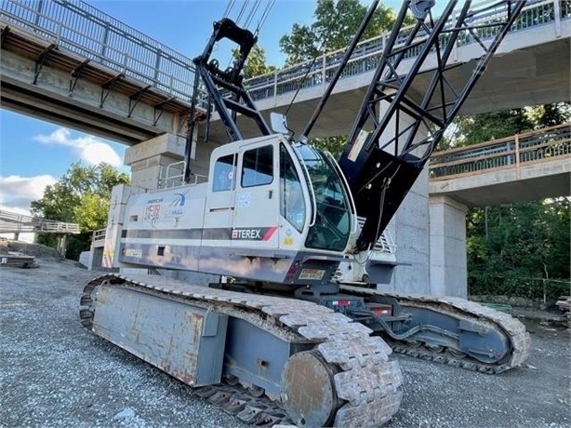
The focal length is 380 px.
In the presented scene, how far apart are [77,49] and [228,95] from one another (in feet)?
19.9

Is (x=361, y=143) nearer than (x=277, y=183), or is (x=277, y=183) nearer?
(x=277, y=183)

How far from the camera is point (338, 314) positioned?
3.66 m

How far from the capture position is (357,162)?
5191mm

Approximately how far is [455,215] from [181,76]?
425 inches

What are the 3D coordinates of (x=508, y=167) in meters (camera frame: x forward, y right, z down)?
(11.16, 6.50, -1.37)

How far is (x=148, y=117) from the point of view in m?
13.7

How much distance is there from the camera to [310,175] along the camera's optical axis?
4410mm

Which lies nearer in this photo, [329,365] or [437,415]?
[329,365]

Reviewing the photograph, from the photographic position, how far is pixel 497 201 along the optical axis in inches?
536

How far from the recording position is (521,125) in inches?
736

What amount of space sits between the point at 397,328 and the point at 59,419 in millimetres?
4517

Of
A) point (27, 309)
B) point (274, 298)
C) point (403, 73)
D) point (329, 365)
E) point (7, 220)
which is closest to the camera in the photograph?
point (329, 365)

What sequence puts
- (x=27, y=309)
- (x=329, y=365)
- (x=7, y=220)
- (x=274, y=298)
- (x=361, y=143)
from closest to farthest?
(x=329, y=365) < (x=274, y=298) < (x=361, y=143) < (x=27, y=309) < (x=7, y=220)

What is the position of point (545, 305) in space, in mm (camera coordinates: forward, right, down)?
(14398, 9779, 3446)

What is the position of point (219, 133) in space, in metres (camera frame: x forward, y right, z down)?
(15.40, -2.68, -3.24)

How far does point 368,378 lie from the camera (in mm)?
2896

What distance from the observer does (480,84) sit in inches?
400

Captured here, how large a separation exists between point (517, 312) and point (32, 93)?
1730 cm

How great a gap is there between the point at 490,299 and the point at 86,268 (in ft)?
67.4

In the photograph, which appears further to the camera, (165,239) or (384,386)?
(165,239)

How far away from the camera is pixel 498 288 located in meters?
16.5

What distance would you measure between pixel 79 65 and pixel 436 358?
12067mm
